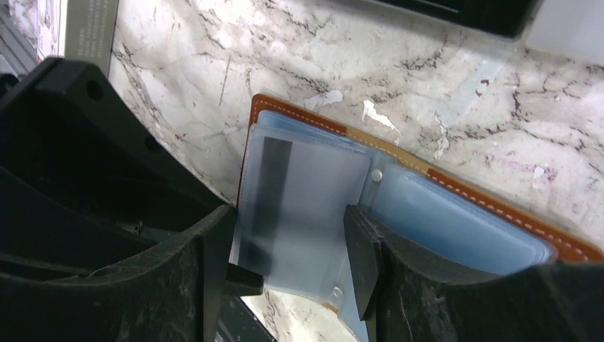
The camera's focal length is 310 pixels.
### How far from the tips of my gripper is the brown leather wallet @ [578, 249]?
around 11.0 centimeters

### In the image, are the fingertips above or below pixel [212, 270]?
above

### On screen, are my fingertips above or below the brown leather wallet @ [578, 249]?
above

